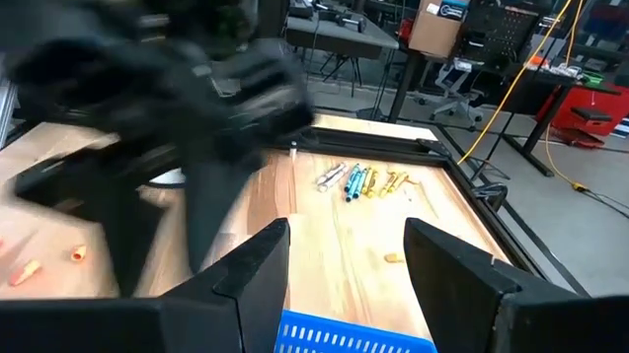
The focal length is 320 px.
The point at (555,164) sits 112.5 in from the camera.
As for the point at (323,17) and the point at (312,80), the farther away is the point at (312,80).
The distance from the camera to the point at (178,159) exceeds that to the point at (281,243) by 2.9 in.
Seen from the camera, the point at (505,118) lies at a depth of 125.1 in.
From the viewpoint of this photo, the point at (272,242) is 3.3 in away.
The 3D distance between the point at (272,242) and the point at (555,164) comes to 140.0 in.
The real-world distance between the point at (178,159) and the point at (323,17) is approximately 37.1 in.
